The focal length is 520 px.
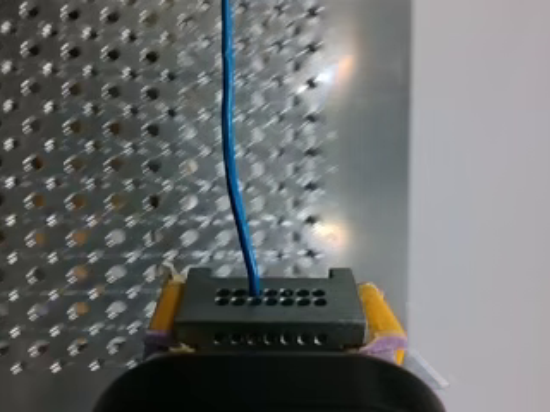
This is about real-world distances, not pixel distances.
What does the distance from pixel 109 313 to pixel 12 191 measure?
0.082 m

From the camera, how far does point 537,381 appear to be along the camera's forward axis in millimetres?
342

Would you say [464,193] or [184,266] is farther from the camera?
[464,193]

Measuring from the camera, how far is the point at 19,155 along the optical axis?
269mm

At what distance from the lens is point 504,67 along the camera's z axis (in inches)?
13.04

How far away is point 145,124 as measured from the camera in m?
0.282

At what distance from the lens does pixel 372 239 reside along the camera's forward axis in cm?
31.0

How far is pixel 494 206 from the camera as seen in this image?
1.089ft

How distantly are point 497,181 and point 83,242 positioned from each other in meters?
0.252

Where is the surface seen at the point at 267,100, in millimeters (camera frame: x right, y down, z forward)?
(-4, -60, 296)

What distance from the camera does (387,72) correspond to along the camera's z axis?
0.310m

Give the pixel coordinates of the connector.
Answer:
[270, 302]

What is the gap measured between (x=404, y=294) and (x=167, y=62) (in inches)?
7.60

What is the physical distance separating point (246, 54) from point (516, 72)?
0.173m

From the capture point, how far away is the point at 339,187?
1.002 ft

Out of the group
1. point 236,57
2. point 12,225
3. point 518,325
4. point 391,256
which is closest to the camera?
point 12,225

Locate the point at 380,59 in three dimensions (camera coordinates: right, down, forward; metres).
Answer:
(0.062, -0.086, 0.309)

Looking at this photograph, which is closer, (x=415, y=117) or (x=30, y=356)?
(x=30, y=356)
